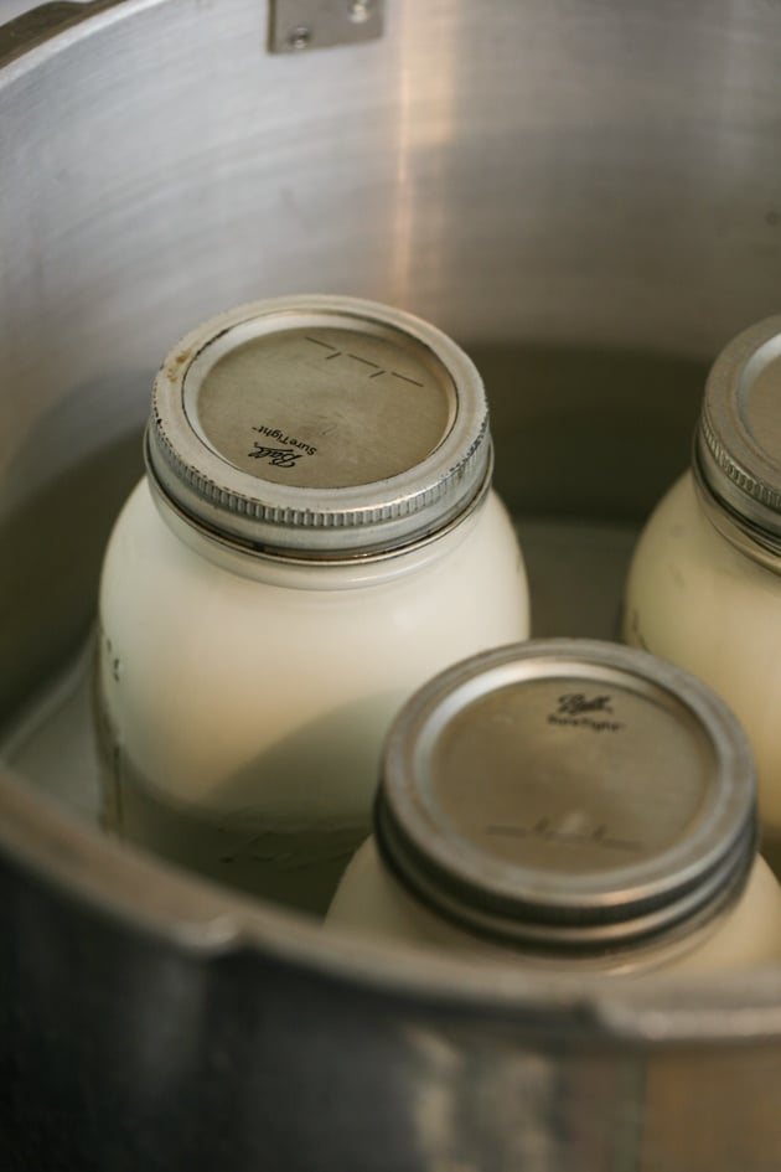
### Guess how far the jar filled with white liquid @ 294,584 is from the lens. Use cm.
61.3 centimeters

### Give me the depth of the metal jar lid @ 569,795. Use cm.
56.4 centimeters

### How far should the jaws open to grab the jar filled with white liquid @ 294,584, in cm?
11.0 centimeters

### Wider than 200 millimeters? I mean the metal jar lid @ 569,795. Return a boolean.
false

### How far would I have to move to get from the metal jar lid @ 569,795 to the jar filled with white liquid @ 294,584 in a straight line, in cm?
9.6 centimeters

